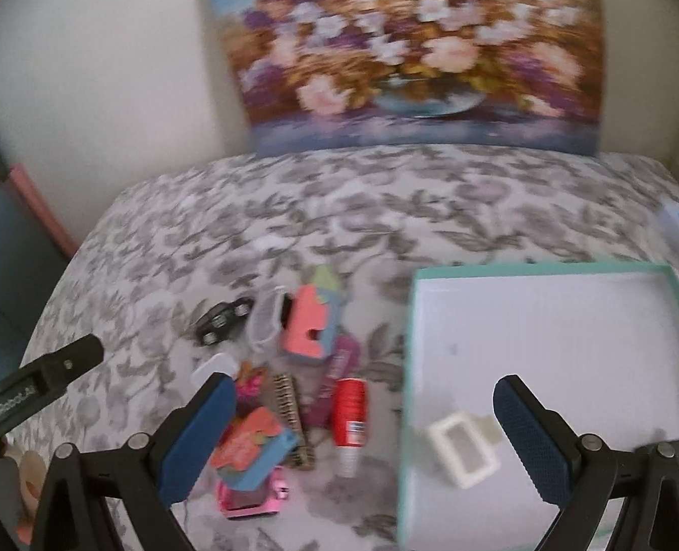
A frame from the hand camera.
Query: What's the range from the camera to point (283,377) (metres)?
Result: 0.239 m.
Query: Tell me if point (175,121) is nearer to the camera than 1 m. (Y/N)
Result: Y.
